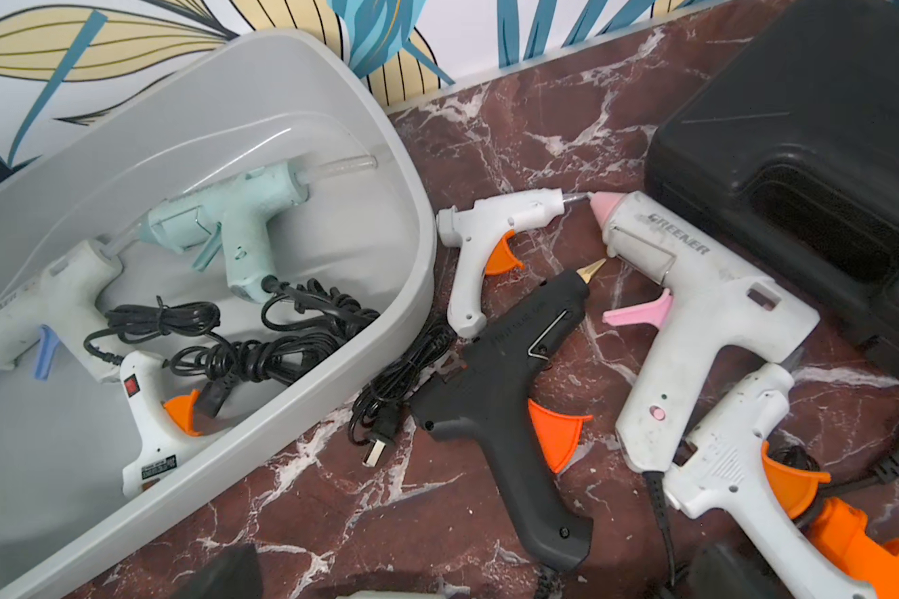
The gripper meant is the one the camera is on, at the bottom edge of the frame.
Q1. What's the remaining forward stroke to the black hard case at (888, 190)? Reply in plain English.
A1. In the pointing direction, the distance still to close between the jaws and the black hard case at (888, 190) is 204 millimeters.

Q2. how far should the hand go to the side and up or down to be in front of the black hard case at (888, 190)
Reply in plain English.
A2. To face the black hard case at (888, 190) head-on, the hand should translate 239 millimeters to the right and 27 millimeters up.

Q3. gap between jaw tips and the black glue gun at (502, 401)? Reply in plain English.
A3. Distance from the fingertips to the black glue gun at (502, 401): 204 millimeters.

